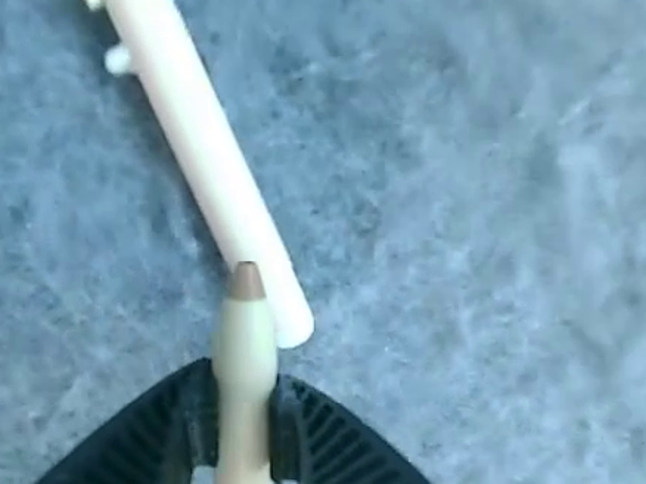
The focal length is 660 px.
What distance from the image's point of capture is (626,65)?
150 millimetres

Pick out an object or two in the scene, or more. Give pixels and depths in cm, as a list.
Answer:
- pencil (245,343): 11.7 cm
- white pen (182,92): 12.7 cm

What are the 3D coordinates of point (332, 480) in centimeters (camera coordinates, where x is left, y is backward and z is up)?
(-0.1, -9.7, -3.5)

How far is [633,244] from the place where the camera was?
15.7cm

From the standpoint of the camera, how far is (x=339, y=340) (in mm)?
148

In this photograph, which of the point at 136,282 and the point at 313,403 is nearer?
the point at 313,403

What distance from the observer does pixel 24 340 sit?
5.36 inches

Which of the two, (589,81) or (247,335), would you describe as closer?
(247,335)

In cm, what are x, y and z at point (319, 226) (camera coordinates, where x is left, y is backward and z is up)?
(0.1, -14.3, 0.3)

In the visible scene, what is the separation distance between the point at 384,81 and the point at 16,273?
3.39 inches

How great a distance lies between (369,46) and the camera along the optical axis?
140 millimetres

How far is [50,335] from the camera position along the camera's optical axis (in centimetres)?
13.7

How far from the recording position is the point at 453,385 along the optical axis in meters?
0.155

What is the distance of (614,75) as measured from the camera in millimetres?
150

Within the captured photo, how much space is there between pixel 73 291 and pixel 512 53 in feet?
0.346

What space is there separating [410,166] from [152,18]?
0.060 m

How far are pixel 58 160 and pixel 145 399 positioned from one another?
0.053 meters

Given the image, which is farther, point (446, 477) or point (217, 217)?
point (446, 477)
